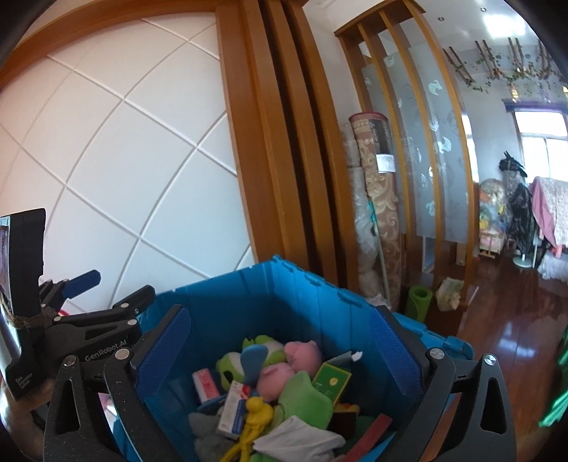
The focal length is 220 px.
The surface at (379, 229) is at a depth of 104.8 centimeters.
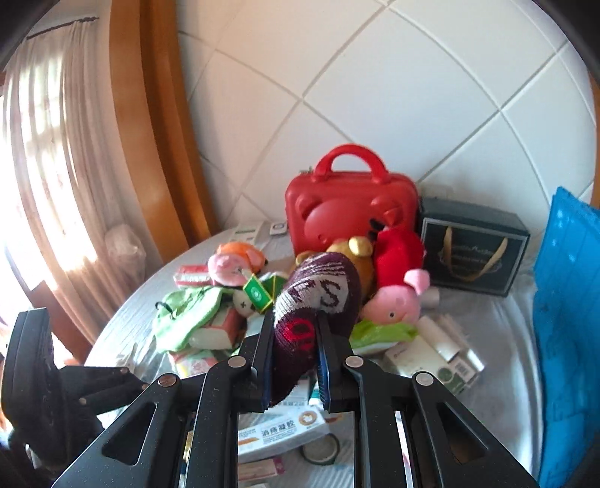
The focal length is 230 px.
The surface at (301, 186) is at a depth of 48.7 centimeters.
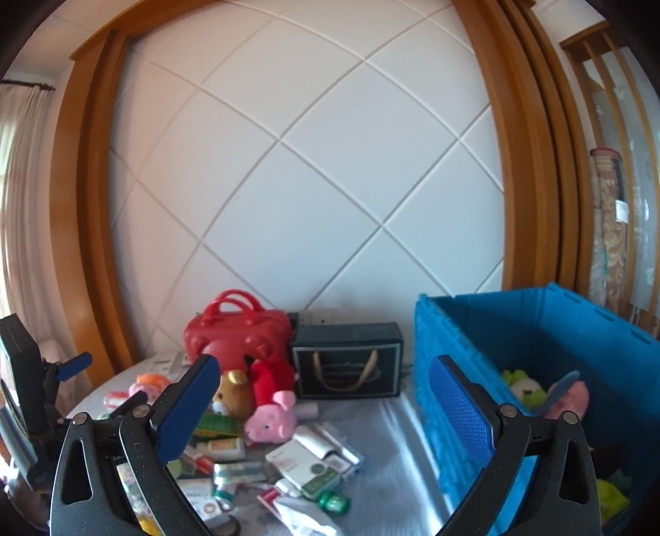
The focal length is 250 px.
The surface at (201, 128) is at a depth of 69.1 centimeters.
